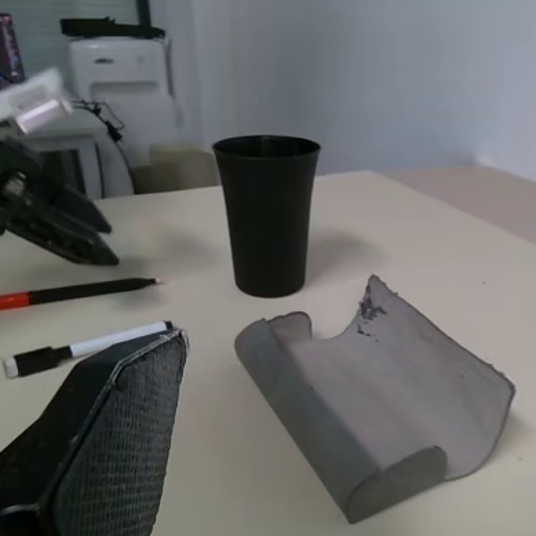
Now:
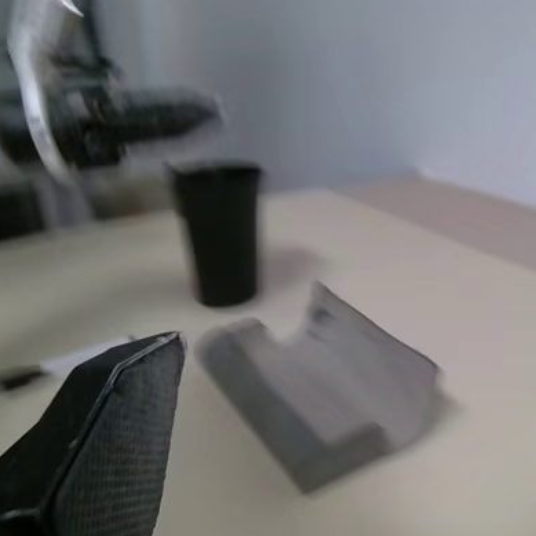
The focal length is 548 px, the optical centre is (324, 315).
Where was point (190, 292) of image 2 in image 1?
[233, 278]
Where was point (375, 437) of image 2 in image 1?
[437, 462]
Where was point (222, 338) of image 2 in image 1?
[264, 333]
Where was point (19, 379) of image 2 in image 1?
[47, 362]
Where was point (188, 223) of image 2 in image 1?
[232, 202]
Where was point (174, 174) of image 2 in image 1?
[219, 149]
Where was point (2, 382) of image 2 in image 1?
[27, 365]
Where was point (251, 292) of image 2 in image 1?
[300, 282]
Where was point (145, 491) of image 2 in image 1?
on the gripper
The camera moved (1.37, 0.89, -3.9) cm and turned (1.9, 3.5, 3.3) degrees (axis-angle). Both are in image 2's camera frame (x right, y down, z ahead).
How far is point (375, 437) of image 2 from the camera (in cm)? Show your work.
In image 1: (437, 462)
Lens distortion: small
Corrected for the turn = (437, 462) rotated by (-1.9, -3.5, -3.3) degrees = (412, 474)
Parallax in x = 412 - 375 = 37 px
Pixels from centre = 412 - 324 = 88 px
Depth = (focal length × move right - pixels from centre × move ahead) / parallax = (548 × 1.37 - 88 × (-3.9)) / 37 = (750.76 - (-343.2)) / 37 = 1093.96 / 37 = 29.6 cm
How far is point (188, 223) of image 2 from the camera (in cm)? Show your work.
In image 1: (232, 202)
Lens distortion: small
Corrected for the turn = (232, 202) rotated by (-1.9, -3.5, -3.3) degrees = (192, 226)
Parallax in x = 192 - 188 = 4 px, too small to triangulate
Depth ≈ 44.2 cm
